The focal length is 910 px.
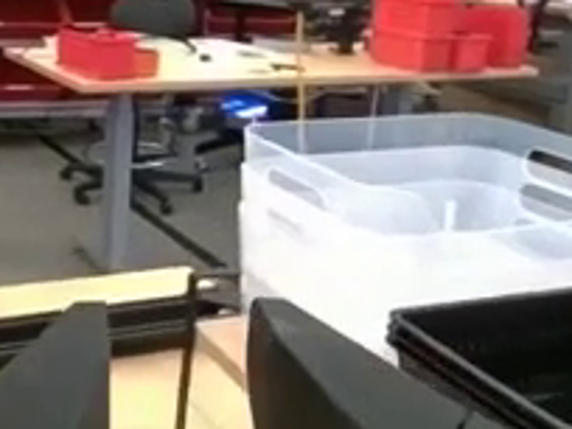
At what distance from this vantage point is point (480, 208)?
0.615 meters

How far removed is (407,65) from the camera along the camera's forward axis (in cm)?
311.3

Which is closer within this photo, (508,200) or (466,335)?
(466,335)

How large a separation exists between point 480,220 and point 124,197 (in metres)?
2.505

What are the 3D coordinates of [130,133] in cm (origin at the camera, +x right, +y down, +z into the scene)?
(-50.7, -26.4, 290.1)

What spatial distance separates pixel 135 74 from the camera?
2.527 meters

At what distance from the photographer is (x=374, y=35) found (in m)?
3.191

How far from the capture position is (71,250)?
3.153 metres

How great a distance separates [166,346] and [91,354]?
77.3 cm

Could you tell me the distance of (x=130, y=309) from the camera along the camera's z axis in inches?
33.96

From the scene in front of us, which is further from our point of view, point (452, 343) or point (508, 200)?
point (508, 200)

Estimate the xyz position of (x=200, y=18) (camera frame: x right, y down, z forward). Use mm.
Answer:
(-361, -814, 3744)

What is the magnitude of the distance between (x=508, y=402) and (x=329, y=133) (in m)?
0.228

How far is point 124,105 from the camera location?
2843 mm

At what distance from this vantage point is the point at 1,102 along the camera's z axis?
4032 millimetres

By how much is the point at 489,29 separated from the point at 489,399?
2.984 metres

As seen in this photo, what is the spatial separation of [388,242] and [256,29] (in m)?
3.357

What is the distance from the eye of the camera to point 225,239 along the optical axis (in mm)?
3437

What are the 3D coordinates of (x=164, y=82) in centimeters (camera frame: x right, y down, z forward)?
(-34.0, -36.4, 248.4)

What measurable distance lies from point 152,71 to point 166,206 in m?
1.088
